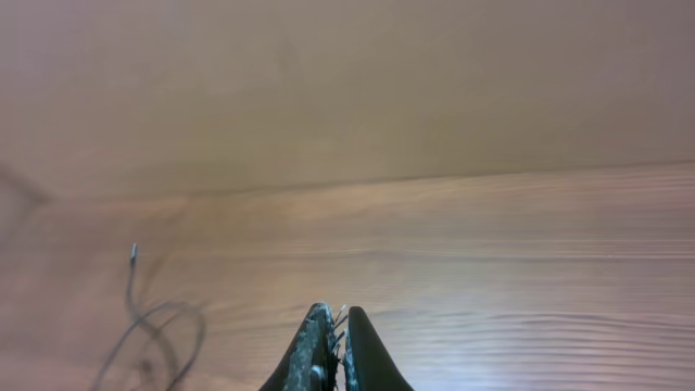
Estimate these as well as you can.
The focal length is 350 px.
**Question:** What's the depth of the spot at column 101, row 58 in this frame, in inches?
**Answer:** Approx. 22 inches

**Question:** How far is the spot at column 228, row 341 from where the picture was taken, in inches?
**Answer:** Approx. 23 inches

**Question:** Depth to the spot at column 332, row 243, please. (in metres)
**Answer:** Approx. 0.65 metres

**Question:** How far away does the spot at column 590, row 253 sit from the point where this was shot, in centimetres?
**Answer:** Approx. 52 centimetres

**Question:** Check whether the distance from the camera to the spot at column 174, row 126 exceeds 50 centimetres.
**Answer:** Yep

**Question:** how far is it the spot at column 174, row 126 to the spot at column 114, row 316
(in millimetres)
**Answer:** Approx. 385 millimetres

